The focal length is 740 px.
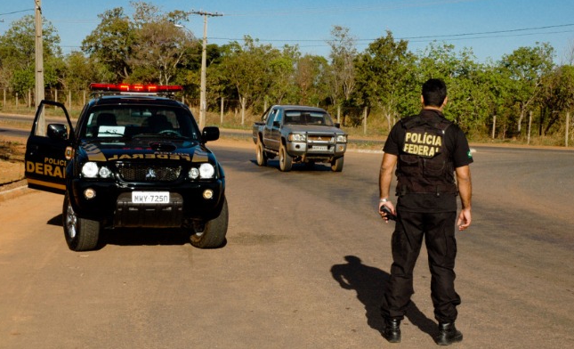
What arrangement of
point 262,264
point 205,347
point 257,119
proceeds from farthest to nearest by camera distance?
point 257,119
point 262,264
point 205,347

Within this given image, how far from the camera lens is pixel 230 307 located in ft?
20.2

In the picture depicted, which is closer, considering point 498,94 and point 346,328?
point 346,328

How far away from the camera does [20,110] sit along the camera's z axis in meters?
67.3

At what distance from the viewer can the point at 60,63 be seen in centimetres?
7633

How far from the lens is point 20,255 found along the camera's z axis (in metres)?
8.24

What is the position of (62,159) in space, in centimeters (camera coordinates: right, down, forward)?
(-289, -19, 949)

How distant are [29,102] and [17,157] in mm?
59122

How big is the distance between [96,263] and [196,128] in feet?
8.46

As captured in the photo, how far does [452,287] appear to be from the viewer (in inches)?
206

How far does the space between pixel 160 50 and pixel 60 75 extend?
17969mm

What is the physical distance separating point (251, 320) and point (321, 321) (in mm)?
551

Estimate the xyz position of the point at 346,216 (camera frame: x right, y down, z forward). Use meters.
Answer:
(0.97, 0.69, 12.05)

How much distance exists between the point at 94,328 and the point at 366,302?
231 centimetres

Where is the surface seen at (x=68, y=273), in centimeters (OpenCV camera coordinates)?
(-217, 99, 734)

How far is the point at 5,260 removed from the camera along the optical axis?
793 centimetres

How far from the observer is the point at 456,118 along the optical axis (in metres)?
39.0

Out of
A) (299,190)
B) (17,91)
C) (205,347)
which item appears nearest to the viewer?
(205,347)

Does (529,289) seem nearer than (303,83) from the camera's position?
Yes

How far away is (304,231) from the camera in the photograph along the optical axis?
10374 mm

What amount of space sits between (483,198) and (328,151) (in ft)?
19.4

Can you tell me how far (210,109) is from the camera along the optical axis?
2433 inches

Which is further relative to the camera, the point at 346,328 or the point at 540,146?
the point at 540,146
